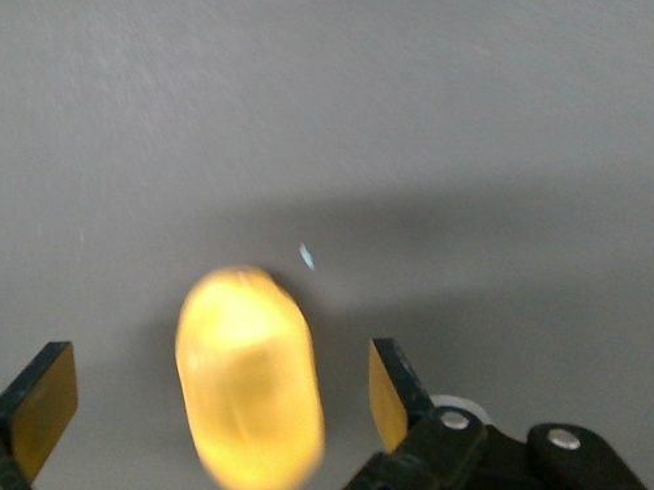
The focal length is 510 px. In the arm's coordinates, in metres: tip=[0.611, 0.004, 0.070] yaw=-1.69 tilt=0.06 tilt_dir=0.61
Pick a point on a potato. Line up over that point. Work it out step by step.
Potato: pixel (248, 380)
Spot straight below the gripper: (233, 338)
Error right in the image ≈ 0.006 m
Error up in the image ≈ -0.016 m
Image right, in the arm's axes = (cos(yaw), sin(yaw)) = (cos(-1.69), sin(-1.69)) = (-0.119, -0.993)
Image up, in the arm's axes = (-sin(yaw), cos(yaw)) = (0.993, -0.119)
Move = error right × image right + error up × image up = 0.006 × (-0.119, -0.993) + (-0.016) × (0.993, -0.119) = (-0.017, -0.004) m
Goal = tip + move = (0.611, 0.004) + (-0.017, -0.004) = (0.594, 0.000) m
Length of the move = √((-0.017)² + (-0.004)²) = 0.017 m
Lined up to begin with (within 0.02 m)? 0.017 < 0.02, so yes
